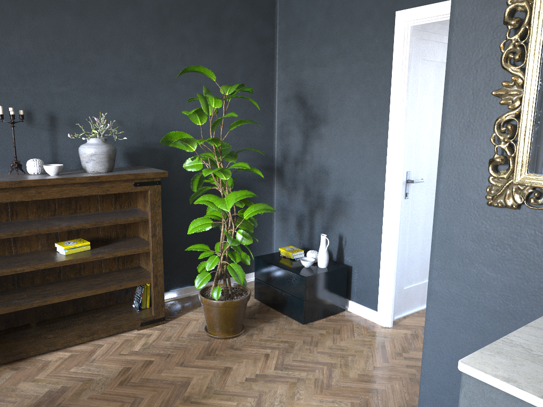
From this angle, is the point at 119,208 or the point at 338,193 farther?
the point at 338,193

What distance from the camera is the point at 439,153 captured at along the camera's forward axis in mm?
1821

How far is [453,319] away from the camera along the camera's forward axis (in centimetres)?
185

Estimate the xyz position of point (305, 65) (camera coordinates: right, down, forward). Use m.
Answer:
(0.29, -1.24, 4.03)

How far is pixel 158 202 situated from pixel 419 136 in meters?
2.00

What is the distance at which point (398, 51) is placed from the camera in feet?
10.6

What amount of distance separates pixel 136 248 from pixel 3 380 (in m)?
1.13

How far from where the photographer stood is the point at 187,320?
365cm

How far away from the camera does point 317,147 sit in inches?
158

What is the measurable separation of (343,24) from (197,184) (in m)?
1.68

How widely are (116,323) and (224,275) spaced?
850mm

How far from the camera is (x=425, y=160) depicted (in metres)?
3.65

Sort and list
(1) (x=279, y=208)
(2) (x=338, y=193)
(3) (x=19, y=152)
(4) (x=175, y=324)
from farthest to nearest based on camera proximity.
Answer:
(1) (x=279, y=208) → (2) (x=338, y=193) → (4) (x=175, y=324) → (3) (x=19, y=152)

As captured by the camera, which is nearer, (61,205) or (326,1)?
(61,205)

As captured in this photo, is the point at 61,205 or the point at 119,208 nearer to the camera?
the point at 61,205

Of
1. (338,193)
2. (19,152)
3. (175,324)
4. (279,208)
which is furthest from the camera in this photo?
(279,208)

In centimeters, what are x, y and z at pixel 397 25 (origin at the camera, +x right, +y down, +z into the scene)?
(86, -127, 321)

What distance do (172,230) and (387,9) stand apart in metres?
2.38

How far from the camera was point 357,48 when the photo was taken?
11.7ft

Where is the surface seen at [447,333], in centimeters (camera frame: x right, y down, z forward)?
(70, 49, 188)

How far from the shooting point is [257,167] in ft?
14.4

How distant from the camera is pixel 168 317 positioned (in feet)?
12.1

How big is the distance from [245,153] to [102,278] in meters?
1.65
